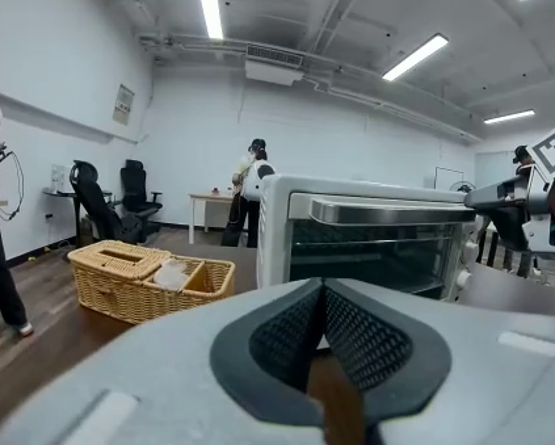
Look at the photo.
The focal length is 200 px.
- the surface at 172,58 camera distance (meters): 2.91
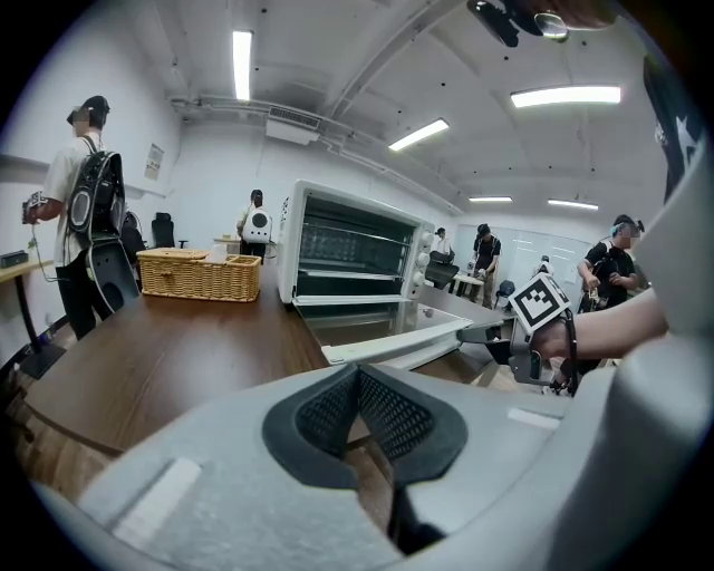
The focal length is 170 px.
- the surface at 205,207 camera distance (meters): 2.53
